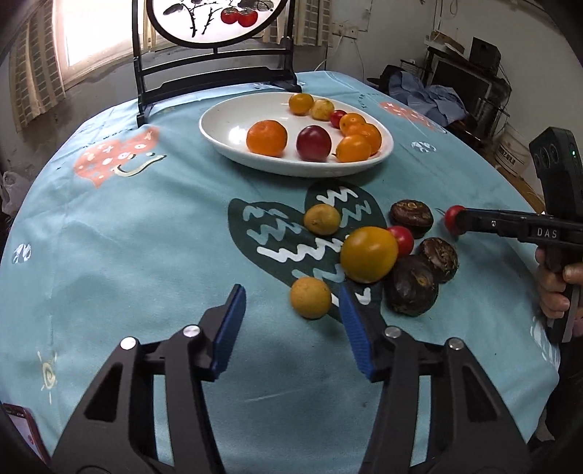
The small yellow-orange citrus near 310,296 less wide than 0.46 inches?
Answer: No
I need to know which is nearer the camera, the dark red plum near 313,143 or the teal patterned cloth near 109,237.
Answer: The teal patterned cloth is nearer the lens.
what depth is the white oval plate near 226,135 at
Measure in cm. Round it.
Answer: About 27 centimeters from the camera.
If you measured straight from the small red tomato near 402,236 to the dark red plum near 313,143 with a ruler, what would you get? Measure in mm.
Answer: 131 millimeters or so.
